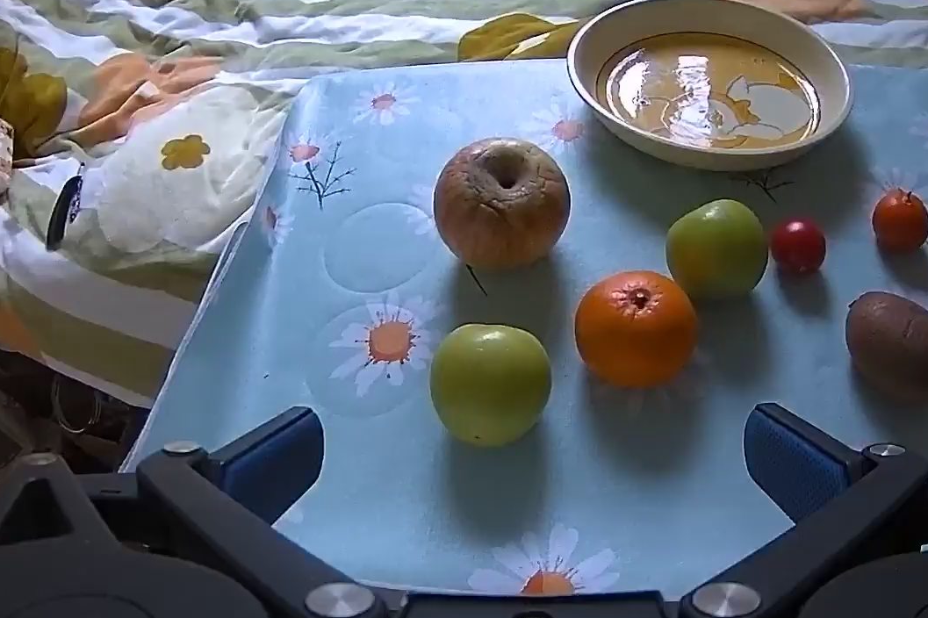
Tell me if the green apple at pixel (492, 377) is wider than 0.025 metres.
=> yes
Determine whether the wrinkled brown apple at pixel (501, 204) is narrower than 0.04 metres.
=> no
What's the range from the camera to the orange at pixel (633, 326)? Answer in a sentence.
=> Relative to the camera, the orange at pixel (633, 326) sits at a depth of 0.293 metres.
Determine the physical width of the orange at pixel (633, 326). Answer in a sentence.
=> The breadth of the orange at pixel (633, 326) is about 0.057 metres.
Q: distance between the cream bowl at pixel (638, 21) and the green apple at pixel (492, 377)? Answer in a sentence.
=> The segment joining the cream bowl at pixel (638, 21) and the green apple at pixel (492, 377) has a length of 0.341 metres.
